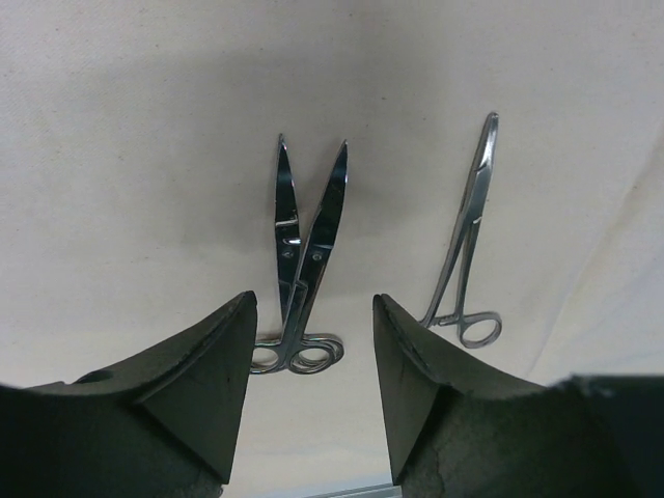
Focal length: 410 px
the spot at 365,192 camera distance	6.1in
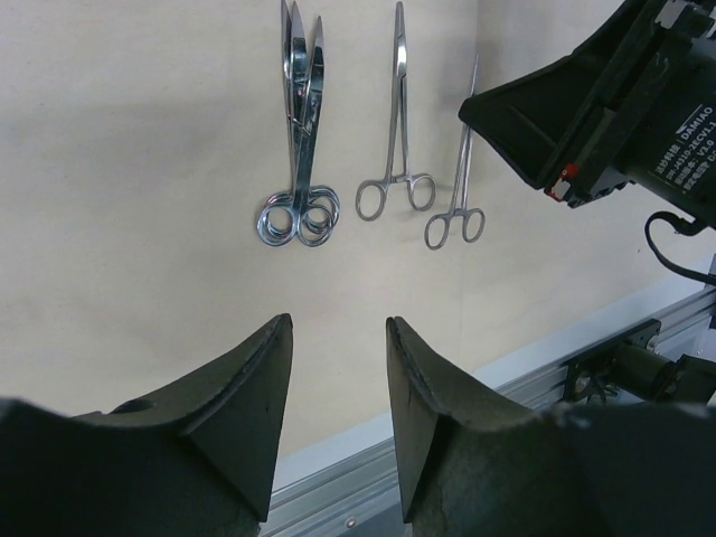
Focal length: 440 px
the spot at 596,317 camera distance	21.1in
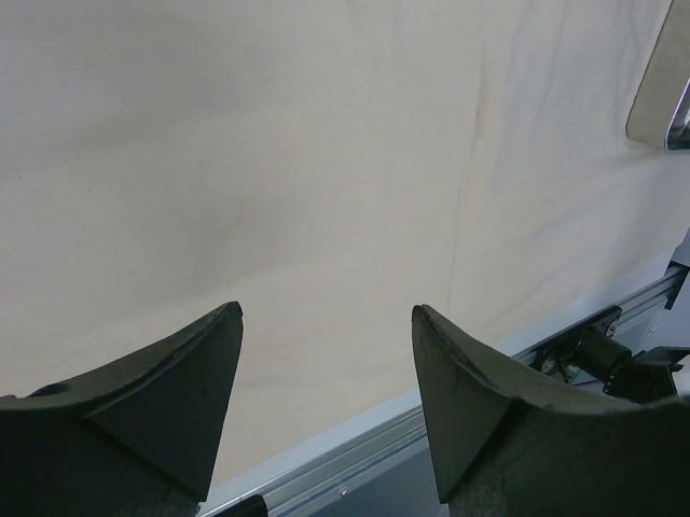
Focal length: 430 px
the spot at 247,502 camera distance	15.6in
